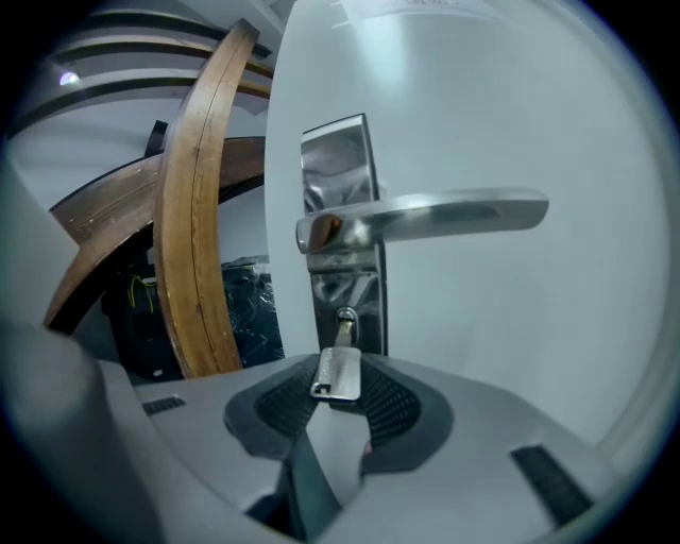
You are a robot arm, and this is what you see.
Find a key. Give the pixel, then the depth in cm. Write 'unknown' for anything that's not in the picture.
(337, 371), 9.6 centimeters
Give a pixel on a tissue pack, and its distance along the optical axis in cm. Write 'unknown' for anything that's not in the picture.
unknown
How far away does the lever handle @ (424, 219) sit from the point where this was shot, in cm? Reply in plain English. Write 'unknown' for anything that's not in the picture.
Roughly 5.8 centimeters from the viewpoint.
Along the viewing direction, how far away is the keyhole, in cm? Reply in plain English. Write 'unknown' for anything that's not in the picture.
Approximately 13.4 centimeters.
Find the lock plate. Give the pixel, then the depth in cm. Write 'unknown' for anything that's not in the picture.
(337, 160), 12.3 centimeters
